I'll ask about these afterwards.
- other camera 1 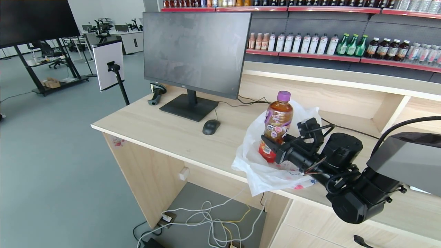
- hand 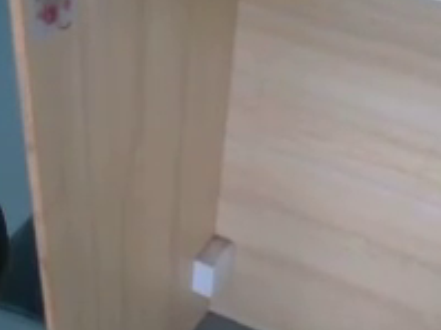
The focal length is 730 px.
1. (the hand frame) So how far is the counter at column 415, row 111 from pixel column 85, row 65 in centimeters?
50.2
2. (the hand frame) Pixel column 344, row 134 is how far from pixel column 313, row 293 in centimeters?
34.4
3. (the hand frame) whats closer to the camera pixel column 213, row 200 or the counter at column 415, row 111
counter at column 415, row 111
